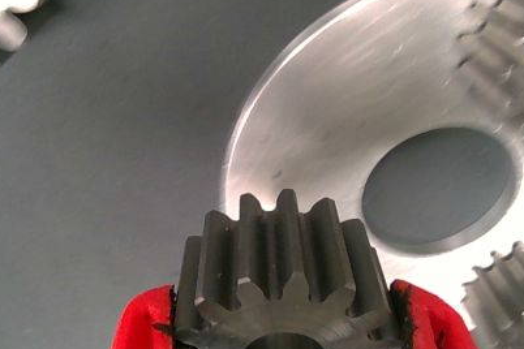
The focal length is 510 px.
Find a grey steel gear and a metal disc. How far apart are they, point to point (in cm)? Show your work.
Grey steel gear: pixel (286, 318), depth ≈ 8.3 cm
Metal disc: pixel (369, 78), depth ≈ 14.0 cm
Offset in the image plane ≈ 5.8 cm
Depth offset = 14.0 - 8.3 = 5.7 cm
Distance = √(offset in the image plane² + depth offset²) = √(5.8² + 5.7²) = 8.1 cm
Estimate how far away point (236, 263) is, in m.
0.087
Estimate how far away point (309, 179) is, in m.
0.157
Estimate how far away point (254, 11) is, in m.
0.137
